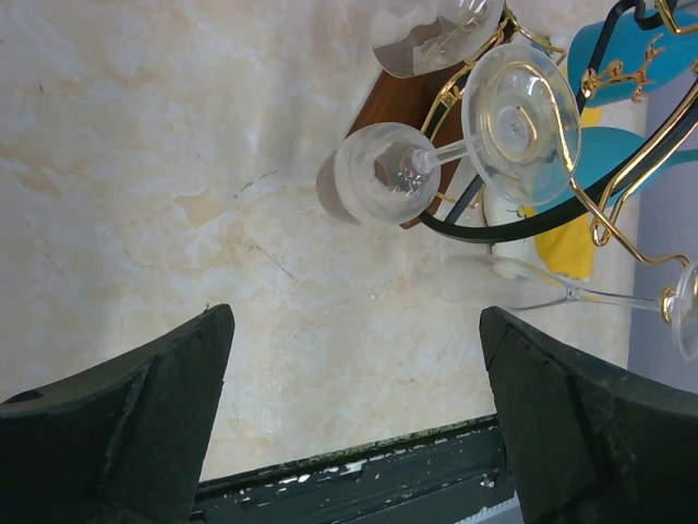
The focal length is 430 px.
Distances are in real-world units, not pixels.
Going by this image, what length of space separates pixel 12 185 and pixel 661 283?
958 millimetres

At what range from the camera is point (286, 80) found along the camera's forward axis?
0.397 meters

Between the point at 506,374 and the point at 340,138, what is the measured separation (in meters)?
0.353

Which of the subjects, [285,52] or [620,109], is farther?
[620,109]

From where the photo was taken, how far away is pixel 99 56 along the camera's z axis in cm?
31.7

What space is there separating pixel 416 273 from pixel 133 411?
0.428 m

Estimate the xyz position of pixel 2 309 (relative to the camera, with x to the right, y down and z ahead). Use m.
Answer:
(-0.247, 0.033, 0.295)

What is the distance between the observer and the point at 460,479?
55.1 cm

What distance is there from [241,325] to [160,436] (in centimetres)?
29.8

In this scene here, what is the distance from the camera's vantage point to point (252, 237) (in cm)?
38.9

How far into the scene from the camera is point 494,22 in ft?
0.932

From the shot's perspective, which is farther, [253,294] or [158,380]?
[253,294]

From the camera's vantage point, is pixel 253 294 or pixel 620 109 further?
pixel 620 109

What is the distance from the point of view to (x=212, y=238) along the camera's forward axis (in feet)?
1.213

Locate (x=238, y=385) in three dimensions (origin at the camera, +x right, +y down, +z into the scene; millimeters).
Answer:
(-107, 113, 390)

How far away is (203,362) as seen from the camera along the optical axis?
0.122 meters

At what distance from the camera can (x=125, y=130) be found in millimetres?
329
